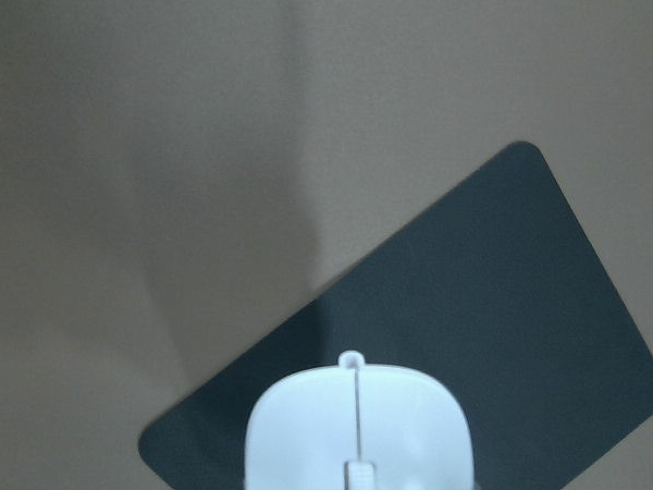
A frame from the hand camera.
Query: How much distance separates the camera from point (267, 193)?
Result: 196mm
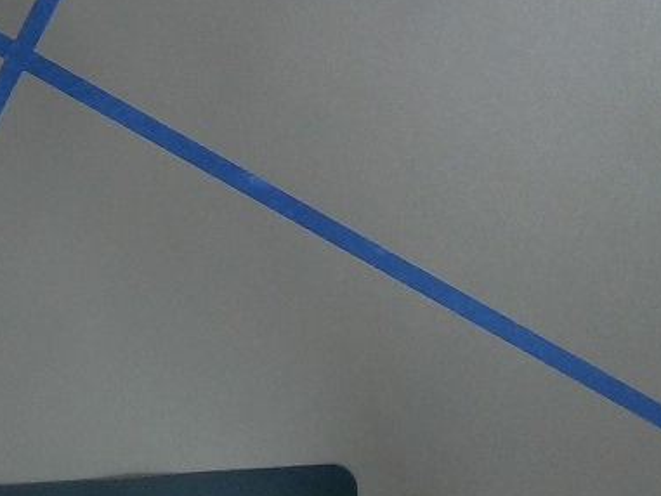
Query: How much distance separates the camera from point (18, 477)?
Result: 388mm
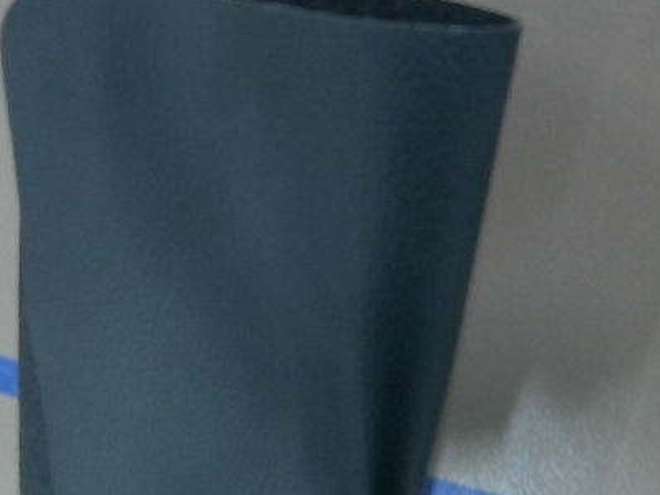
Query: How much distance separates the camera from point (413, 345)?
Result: 144mm
